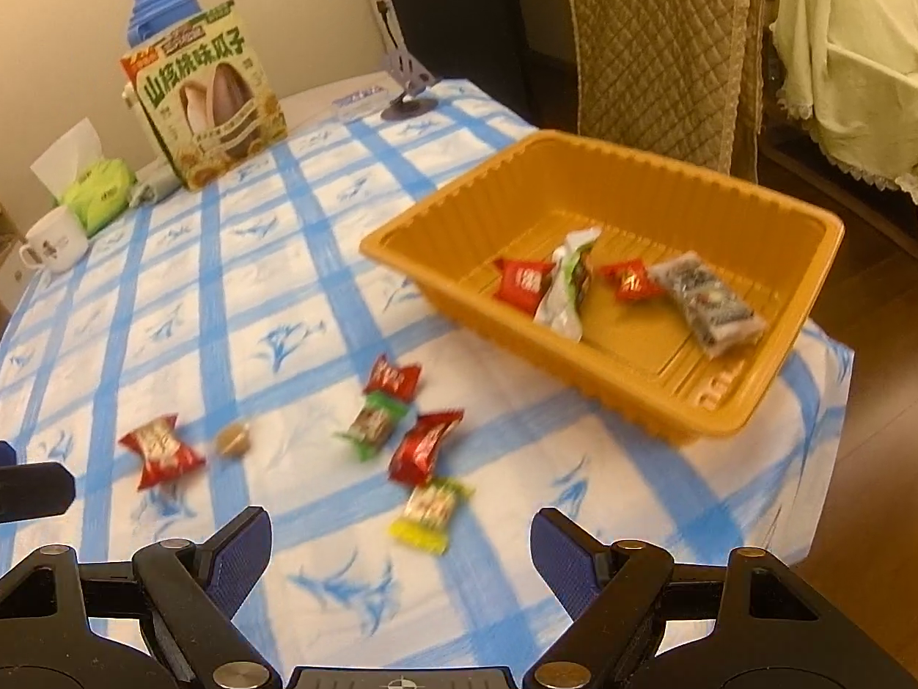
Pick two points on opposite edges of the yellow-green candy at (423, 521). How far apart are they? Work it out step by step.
Physical size ≈ 3.9 cm
Endpoints: (414, 548), (438, 479)
Size in the image = √((438 - 414)² + (548 - 479)²) = 73 px
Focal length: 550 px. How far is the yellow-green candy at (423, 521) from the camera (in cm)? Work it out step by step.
Distance = focal length · physical size / size in the image = 550 · 3.9 / 73 = 29.4 cm
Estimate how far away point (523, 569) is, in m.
0.252
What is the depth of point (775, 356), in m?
0.214
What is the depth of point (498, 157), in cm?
41.2
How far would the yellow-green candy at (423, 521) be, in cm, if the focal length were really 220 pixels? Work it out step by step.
Distance = focal length · physical size / size in the image = 220 · 3.9 / 73 = 11.8 cm
